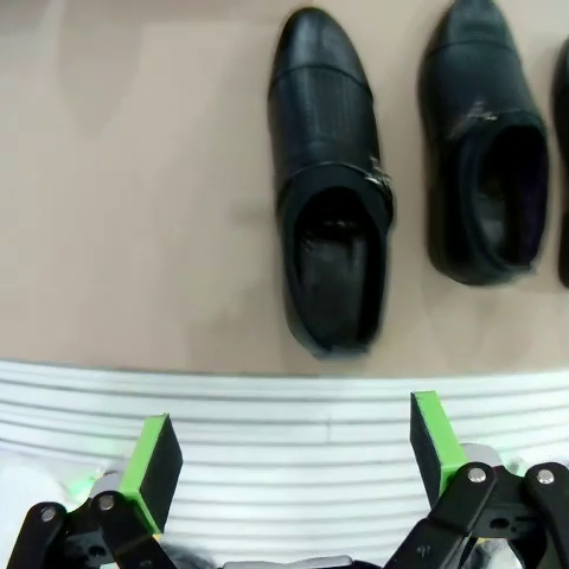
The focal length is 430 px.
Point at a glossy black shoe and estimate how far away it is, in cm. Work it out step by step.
Location: (334, 208)
Opposite edges: (276, 186), (385, 176)
Span in the image = √((385 - 276)² + (186 - 176)²) = 109 px
Actual span ≈ 7.1 cm
Distance from the camera = focal length · actual span / span in the image = 430 · 7.1 / 109 = 28.0 cm
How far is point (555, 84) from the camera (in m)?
0.338
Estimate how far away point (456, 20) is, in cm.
30.1
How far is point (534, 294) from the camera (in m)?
0.369
